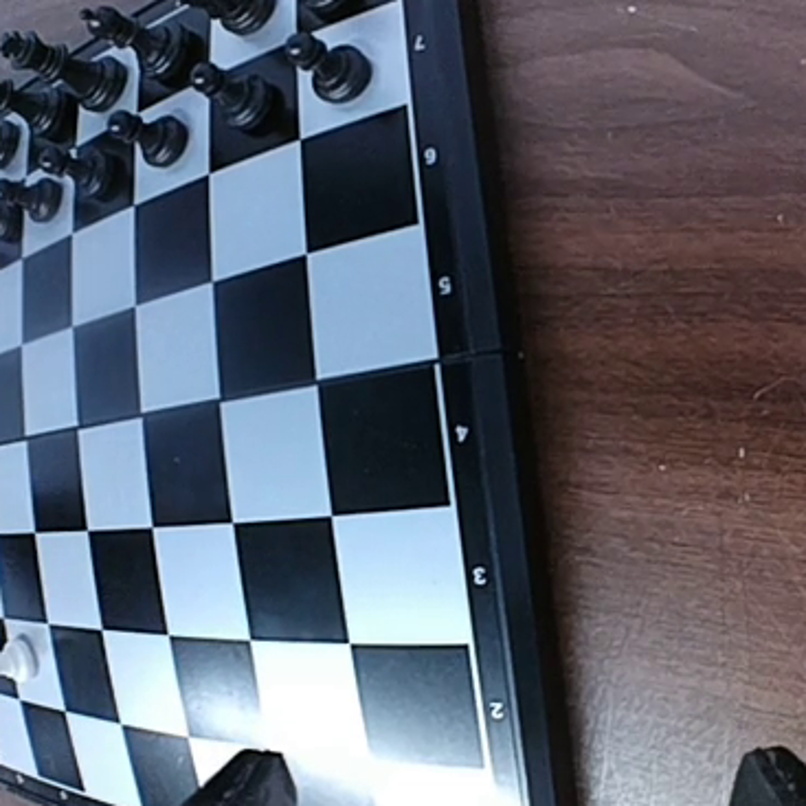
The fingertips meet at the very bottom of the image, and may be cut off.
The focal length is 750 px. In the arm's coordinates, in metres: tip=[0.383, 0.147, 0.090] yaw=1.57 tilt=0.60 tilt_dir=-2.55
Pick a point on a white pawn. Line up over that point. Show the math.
White pawn: at (18, 666)
Where the gripper would land: (633, 655)
Error right in the image ≈ -0.207 m
Error up in the image ≈ -0.027 m
Image right, in the arm's axes = (cos(yaw), sin(yaw)) = (cos(1.57), sin(1.57)) = (0.001, 1.000)
Image up, in the arm's axes = (-sin(yaw), cos(yaw)) = (-1.000, 0.001)
Move = error right × image right + error up × image up = -0.207 × (0.001, 1.000) + (-0.027) × (-1.000, 0.001) = (0.027, -0.207) m
Target = tip + move = (0.383, 0.147) + (0.027, -0.207) = (0.410, -0.060) m
Length of the move = √(0.027² + (-0.207)²) = 0.209 m
Lined up already (within 0.02 m)? 0.209 ≥ 0.02, so no
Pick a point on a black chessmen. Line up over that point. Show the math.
Black chessmen: at (341, 69)
Where the gripper would land: (633, 655)
Error right in the image ≈ -0.060 m
Error up in the image ≈ 0.142 m
Image right, in the arm's axes = (cos(yaw), sin(yaw)) = (cos(1.57), sin(1.57)) = (0.001, 1.000)
Image up, in the arm's axes = (-sin(yaw), cos(yaw)) = (-1.000, 0.001)
Move = error right × image right + error up × image up = -0.060 × (0.001, 1.000) + 0.142 × (-1.000, 0.001) = (-0.142, -0.060) m
Target = tip + move = (0.383, 0.147) + (-0.142, -0.060) = (0.241, 0.087) m
Length of the move = √((-0.142)² + (-0.060)²) = 0.154 m
Lined up already (within 0.02 m)? 0.154 ≥ 0.02, so no
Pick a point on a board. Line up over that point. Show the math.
Board: at (222, 464)
Where the gripper would land: (633, 655)
Error right in the image ≈ -0.103 m
Error up in the image ≈ 0.046 m
Image right, in the arm's axes = (cos(yaw), sin(yaw)) = (cos(1.57), sin(1.57)) = (0.001, 1.000)
Image up, in the arm's axes = (-sin(yaw), cos(yaw)) = (-1.000, 0.001)
Move = error right × image right + error up × image up = -0.103 × (0.001, 1.000) + 0.046 × (-1.000, 0.001) = (-0.046, -0.103) m
Target = tip + move = (0.383, 0.147) + (-0.046, -0.103) = (0.337, 0.044) m
Length of the move = √((-0.046)² + (-0.103)²) = 0.113 m
Lined up already (within 0.02 m)? 0.113 ≥ 0.02, so no
